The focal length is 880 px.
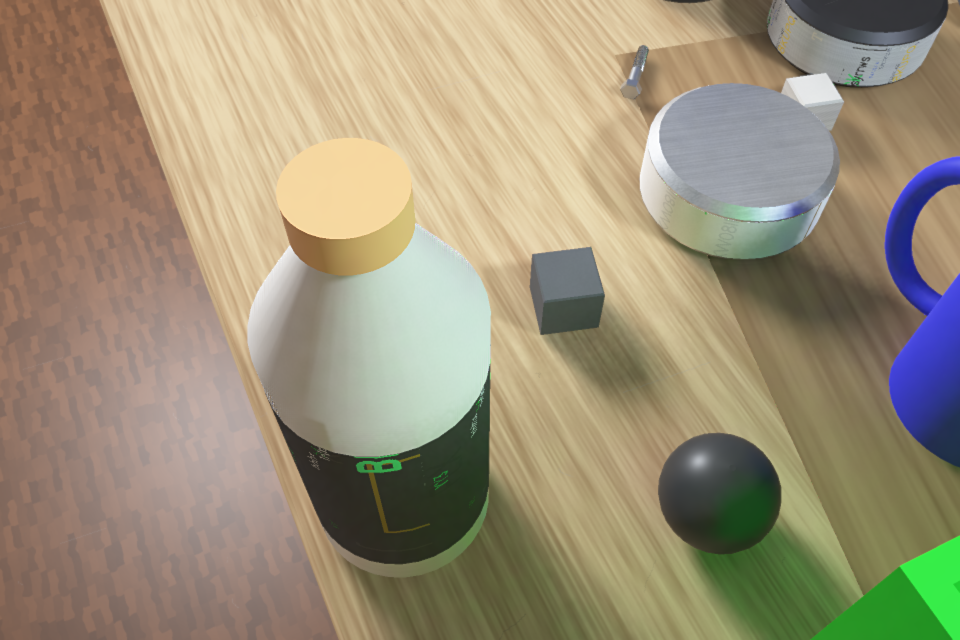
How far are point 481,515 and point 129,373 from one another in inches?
45.72

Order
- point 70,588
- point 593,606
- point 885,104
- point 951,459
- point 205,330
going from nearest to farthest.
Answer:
point 593,606, point 951,459, point 885,104, point 70,588, point 205,330

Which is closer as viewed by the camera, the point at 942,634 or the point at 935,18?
the point at 942,634

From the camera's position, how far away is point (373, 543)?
0.963 ft

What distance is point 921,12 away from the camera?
444 millimetres

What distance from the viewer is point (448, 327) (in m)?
0.222

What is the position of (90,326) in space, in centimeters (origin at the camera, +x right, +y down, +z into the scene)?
(-61.8, 1.0, 140.2)

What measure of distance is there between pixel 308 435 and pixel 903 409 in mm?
245

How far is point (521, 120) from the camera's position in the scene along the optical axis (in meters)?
0.453

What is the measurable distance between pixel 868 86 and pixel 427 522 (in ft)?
1.104

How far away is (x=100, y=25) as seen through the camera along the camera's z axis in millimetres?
1811

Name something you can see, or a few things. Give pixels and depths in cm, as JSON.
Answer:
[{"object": "can", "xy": [737, 171], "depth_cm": 38.5}, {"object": "cube", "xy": [566, 290], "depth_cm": 36.2}]

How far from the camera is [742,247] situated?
38.9cm

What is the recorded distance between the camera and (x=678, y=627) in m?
0.312

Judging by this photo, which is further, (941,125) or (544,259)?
(941,125)

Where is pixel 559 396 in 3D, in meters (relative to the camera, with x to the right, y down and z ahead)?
(0.033, 0.031, 0.364)

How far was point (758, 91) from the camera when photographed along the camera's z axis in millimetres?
413

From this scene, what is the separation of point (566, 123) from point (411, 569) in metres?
0.243
